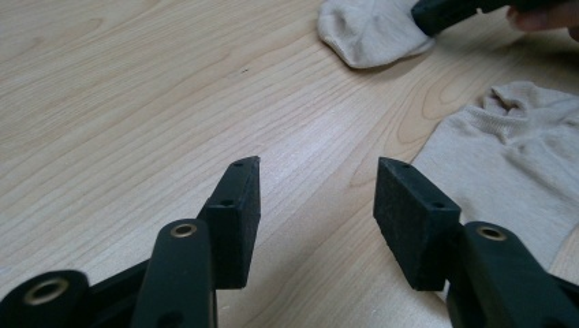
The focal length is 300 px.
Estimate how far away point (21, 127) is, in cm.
16.5
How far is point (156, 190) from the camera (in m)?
0.150
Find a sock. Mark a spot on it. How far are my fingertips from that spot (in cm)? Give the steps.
Where the fingertips would meet: at (314, 183), depth ≈ 11.4 cm
Sock: at (369, 30), depth ≈ 21.2 cm
Forward = object depth - fingertip depth = 21.2 - 11.4 = 9.8 cm
Right of the fingertips ≈ 4.8 cm
Down from the fingertips ≈ -10.3 cm
Distance = √(forward² + right² + down²) = √(9.8² + 4.8² + (-10.3)²) = 15.0 cm
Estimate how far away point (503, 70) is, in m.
0.227
